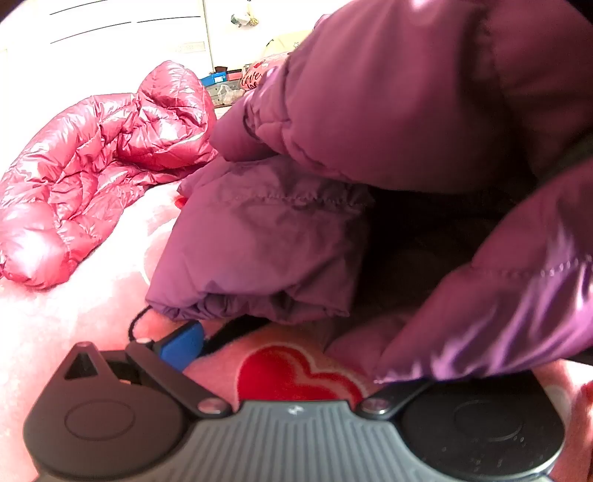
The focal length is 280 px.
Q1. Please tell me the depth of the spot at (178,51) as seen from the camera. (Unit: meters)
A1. Roughly 1.745 m from the viewpoint.

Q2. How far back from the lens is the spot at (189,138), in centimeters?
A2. About 29.1 cm.

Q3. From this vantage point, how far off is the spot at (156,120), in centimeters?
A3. Roughly 27.0 cm from the viewpoint.

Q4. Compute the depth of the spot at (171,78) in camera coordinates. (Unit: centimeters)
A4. Depth: 27.4 cm.

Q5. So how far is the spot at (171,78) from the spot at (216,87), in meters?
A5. Around 2.020 m.

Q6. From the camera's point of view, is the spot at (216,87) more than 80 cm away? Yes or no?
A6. Yes

